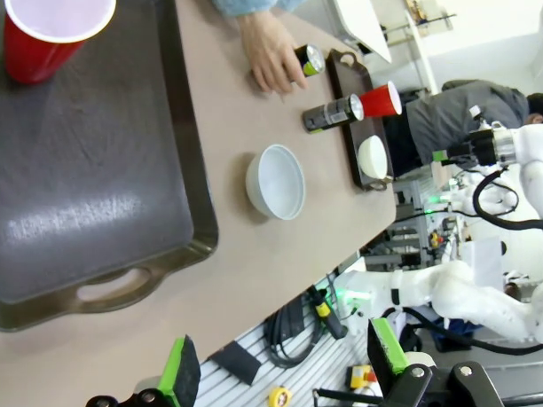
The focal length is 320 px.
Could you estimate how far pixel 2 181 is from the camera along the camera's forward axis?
0.22 metres

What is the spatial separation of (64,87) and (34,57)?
9.5 cm

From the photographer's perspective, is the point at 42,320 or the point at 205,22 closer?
the point at 42,320

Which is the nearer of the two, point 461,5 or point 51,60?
point 51,60

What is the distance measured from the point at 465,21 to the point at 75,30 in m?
4.05

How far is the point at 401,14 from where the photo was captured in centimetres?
320.2

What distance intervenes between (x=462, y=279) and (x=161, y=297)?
0.76 metres

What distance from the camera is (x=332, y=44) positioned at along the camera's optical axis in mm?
822

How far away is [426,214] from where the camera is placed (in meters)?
2.04

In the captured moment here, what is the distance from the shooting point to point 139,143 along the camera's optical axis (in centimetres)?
35.6

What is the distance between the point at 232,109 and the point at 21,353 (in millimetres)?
435

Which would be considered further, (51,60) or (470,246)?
(470,246)

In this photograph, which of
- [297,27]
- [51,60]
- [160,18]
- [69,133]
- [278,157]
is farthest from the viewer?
[297,27]

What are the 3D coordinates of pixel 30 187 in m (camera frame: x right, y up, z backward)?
(-0.227, 0.017, -0.244)

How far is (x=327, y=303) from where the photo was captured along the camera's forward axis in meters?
0.81

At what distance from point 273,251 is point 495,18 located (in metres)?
3.97

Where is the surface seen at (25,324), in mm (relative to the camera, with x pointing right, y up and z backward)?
(-217, -106, -210)

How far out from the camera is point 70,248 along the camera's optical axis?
27.3 centimetres

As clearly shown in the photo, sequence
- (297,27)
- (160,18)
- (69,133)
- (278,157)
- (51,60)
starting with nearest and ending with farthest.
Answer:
(51,60) < (69,133) < (160,18) < (278,157) < (297,27)

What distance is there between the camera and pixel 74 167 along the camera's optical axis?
11.27 inches

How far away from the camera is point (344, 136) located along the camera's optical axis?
0.78 meters

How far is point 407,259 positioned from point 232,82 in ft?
6.84

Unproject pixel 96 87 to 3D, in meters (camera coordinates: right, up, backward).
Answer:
(-0.198, 0.134, -0.312)
